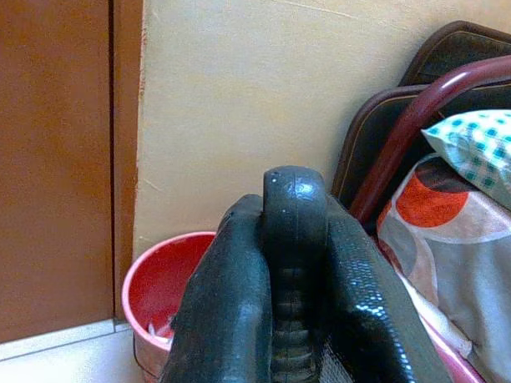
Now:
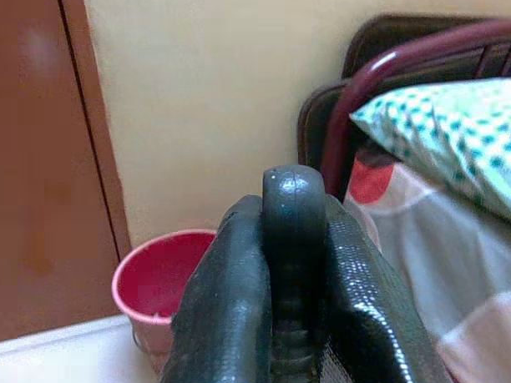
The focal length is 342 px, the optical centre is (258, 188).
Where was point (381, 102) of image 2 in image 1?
[461, 121]
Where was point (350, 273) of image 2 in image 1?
on the gripper
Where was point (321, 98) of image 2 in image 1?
[382, 105]
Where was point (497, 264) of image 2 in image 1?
out of view
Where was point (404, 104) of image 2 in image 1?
[493, 129]
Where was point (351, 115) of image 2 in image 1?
[423, 131]
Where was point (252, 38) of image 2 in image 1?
[328, 24]
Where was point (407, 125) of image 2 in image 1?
[499, 154]
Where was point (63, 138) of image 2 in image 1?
[76, 112]
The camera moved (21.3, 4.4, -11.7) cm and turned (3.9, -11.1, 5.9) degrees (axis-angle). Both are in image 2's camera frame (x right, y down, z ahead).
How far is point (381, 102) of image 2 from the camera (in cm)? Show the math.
In image 1: (461, 121)
Lens distortion: small
With the camera's turn undone = (461, 121) rotated by (-3.9, 11.1, -5.9) degrees = (551, 110)
Parallax in x = 551 - 381 = 170 px
Pixels from centre = 551 - 258 = 293 px
Depth = (focal length · move right - pixels from centre · move ahead) / parallax = (342 · 21.3 - 293 · (-11.7)) / 170 = (7284.6 - (-3428.1)) / 170 = 10712.7 / 170 = 63.0 cm
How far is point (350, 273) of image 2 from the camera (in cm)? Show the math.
In image 1: it moves with the camera, so can't triangulate
Depth by eye ≈ 6.1 cm
